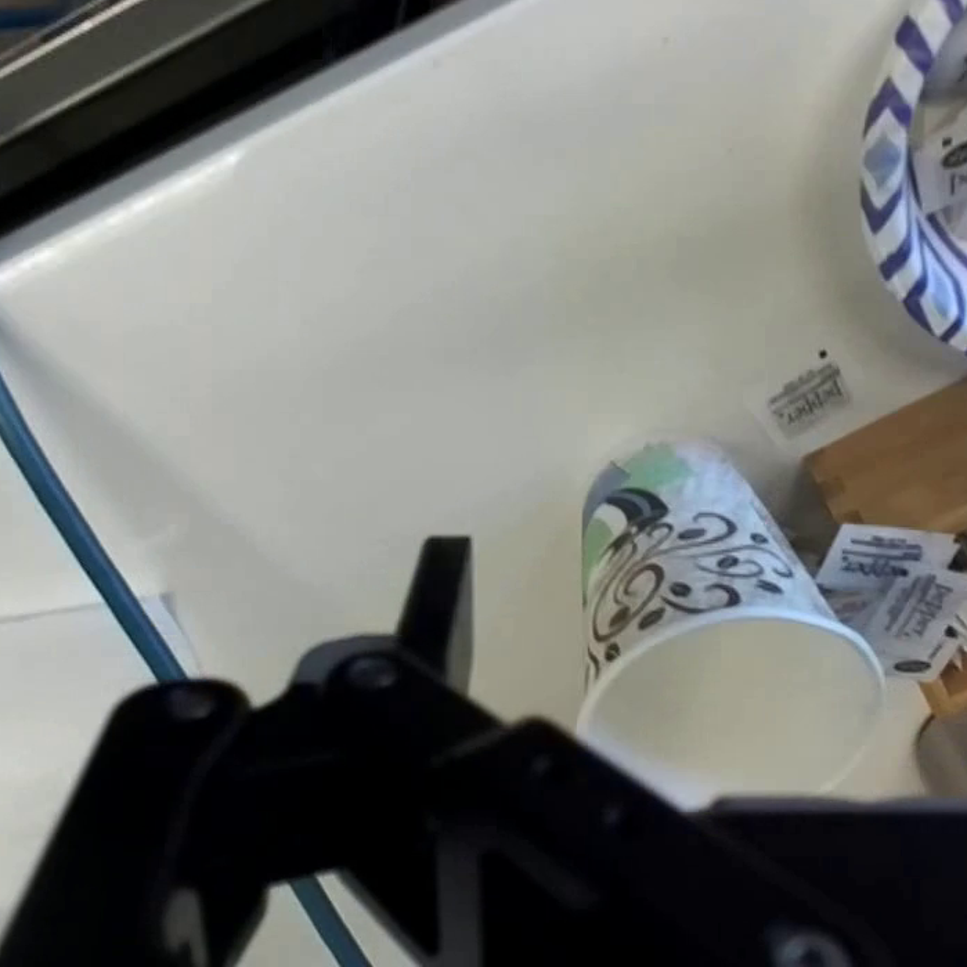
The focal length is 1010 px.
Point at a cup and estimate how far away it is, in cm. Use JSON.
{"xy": [731, 706], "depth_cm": 29.1}
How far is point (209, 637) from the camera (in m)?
0.40
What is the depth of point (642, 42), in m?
0.29
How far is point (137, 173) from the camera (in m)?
0.31
